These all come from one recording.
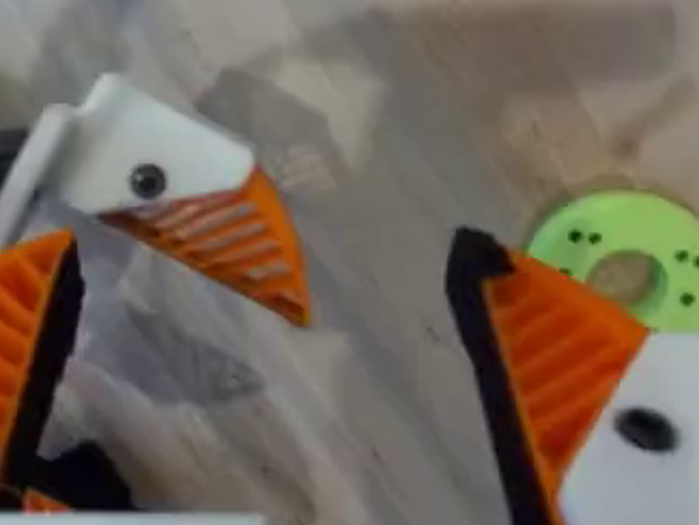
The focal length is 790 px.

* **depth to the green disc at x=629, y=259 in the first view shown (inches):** 15.9
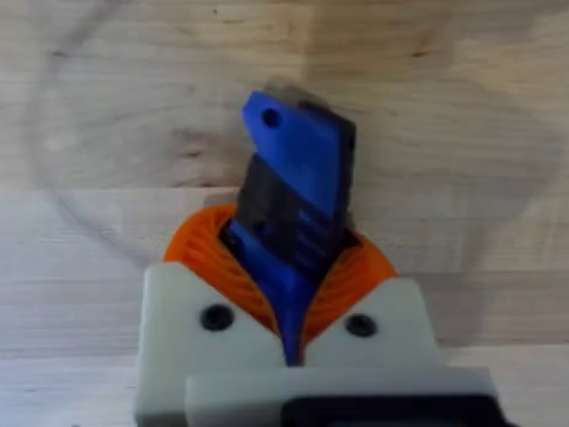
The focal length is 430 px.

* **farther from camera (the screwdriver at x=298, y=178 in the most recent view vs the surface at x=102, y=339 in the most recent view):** surface at x=102, y=339 in the most recent view
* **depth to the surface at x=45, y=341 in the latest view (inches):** 8.8
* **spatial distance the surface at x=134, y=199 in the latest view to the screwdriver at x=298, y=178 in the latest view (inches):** 3.1
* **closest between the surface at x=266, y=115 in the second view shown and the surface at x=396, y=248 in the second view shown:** surface at x=266, y=115 in the second view shown
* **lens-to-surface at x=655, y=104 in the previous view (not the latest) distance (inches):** 15.2
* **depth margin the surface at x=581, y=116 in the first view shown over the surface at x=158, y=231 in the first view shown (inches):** 5.8
